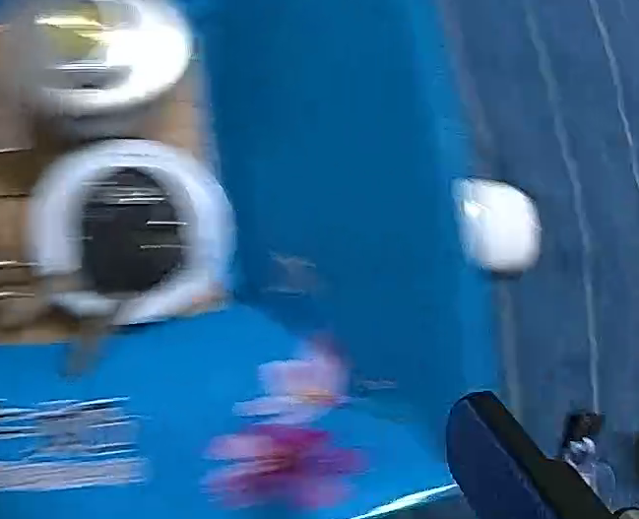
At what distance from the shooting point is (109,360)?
0.220 meters

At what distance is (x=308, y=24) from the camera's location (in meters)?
0.220

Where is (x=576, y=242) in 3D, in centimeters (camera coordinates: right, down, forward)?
(15.5, -0.8, 33.9)

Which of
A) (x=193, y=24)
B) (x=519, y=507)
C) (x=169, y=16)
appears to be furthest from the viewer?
(x=193, y=24)

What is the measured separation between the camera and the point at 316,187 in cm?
22.3

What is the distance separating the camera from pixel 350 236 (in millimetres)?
212

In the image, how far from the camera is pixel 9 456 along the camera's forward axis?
164mm

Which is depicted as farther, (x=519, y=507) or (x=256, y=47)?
(x=256, y=47)

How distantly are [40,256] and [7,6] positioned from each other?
0.413 ft

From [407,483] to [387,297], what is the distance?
62 mm

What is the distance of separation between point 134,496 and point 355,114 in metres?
0.144

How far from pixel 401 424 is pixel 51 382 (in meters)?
0.127

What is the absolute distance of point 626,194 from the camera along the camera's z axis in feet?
1.183

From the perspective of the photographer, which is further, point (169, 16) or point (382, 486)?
point (169, 16)

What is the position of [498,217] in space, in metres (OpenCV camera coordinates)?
(0.092, -0.020, 0.299)

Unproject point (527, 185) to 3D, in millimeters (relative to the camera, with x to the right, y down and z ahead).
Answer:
(121, -40, 331)

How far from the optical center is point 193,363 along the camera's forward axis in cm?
22.1

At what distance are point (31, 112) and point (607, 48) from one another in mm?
370

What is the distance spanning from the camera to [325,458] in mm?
177

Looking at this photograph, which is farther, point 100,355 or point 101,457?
point 100,355

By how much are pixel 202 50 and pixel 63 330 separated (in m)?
0.142

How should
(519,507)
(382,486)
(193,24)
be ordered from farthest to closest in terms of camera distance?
(193,24) > (382,486) > (519,507)

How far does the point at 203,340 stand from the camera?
0.234 meters
